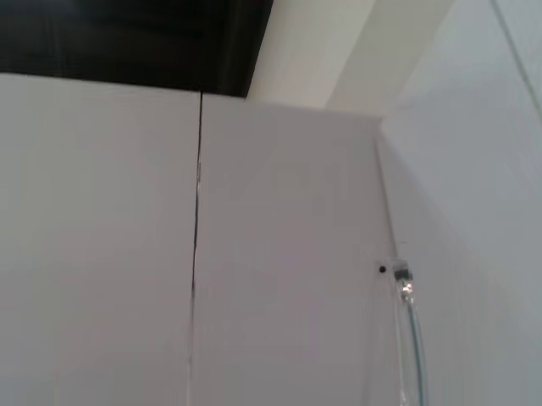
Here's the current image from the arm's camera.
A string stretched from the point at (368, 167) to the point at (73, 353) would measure 498 mm.
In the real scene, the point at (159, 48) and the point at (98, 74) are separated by 281 mm, point to point.
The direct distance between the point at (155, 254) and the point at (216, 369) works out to 170 mm.
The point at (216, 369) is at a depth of 617 mm.
